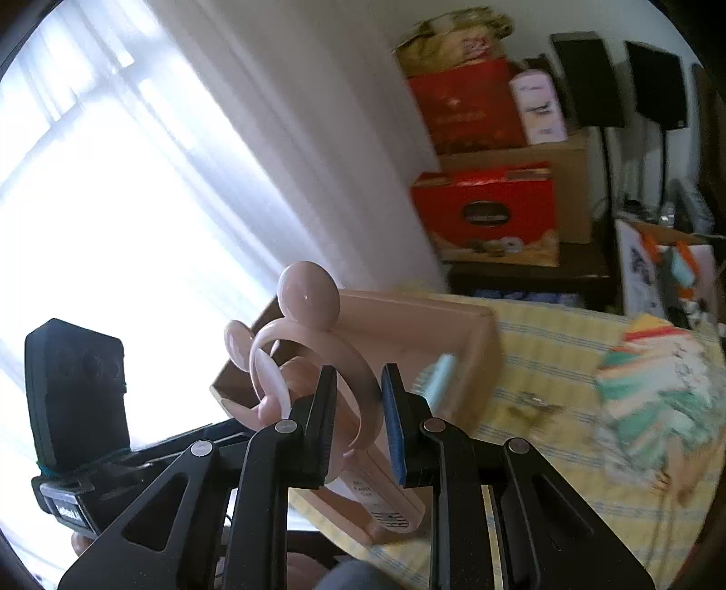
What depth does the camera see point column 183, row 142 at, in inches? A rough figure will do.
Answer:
12in
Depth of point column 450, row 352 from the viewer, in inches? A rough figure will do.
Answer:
14in
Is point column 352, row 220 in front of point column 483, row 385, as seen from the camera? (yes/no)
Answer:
No
